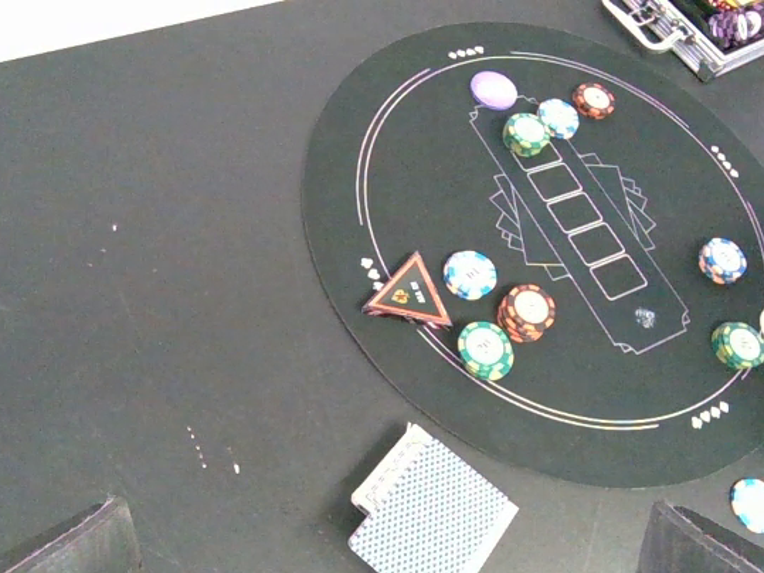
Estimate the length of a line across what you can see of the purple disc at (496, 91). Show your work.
Physical size ≈ 4.7 cm
Edge pixels: (472, 79), (515, 101)
Apparent size = √((515 - 472)² + (101 - 79)²) = 48 px
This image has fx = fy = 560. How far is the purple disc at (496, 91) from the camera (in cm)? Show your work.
Depth = focal length × physical size / apparent size = 560 × 4.7 / 48 = 54.8 cm
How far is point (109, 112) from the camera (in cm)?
45.1
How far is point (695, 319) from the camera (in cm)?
47.8
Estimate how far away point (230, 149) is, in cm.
45.9
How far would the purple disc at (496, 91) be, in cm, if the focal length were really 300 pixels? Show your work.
Depth = focal length × physical size / apparent size = 300 × 4.7 / 48 = 29.4 cm
